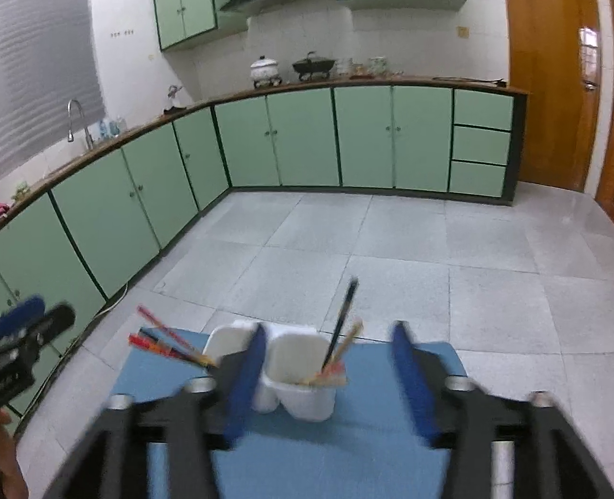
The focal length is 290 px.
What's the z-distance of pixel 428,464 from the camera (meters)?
Pixel 428,464 is at a depth of 0.265 m.
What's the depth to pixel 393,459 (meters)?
The distance between the lens and pixel 393,459 is 0.283 m.
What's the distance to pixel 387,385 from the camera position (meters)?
Measured from the camera, pixel 387,385 is 0.373 m away.
